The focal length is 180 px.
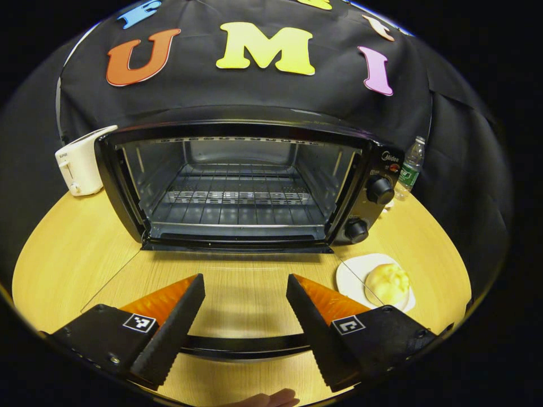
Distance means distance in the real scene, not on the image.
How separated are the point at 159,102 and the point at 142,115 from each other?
79 millimetres

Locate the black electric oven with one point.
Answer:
[253,181]

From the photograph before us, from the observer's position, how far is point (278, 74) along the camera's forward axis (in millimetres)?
446

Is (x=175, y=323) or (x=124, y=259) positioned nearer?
(x=175, y=323)

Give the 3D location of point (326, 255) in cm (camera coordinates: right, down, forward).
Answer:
(8.0, 8.3, 23.8)

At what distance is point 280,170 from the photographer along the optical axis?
0.354m

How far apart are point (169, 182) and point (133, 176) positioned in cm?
10.4

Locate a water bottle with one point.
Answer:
(412,166)

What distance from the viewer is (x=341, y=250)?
0.247 meters

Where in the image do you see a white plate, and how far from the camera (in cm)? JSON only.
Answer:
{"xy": [350, 277], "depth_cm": 20.3}

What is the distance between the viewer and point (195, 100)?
453mm

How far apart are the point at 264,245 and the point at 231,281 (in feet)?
0.212

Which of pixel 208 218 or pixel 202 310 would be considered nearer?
pixel 202 310

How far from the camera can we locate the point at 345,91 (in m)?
0.502

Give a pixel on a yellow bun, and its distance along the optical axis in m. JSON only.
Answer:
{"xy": [388, 284], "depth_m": 0.180}

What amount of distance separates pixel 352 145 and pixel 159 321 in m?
0.203

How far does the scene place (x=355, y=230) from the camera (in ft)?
0.666

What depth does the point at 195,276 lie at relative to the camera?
0.130m

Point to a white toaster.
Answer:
(80,161)

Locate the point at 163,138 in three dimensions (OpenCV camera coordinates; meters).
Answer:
(-0.082, -0.059, 0.113)

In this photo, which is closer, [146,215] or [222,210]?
[146,215]

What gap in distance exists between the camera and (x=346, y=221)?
8.00 inches
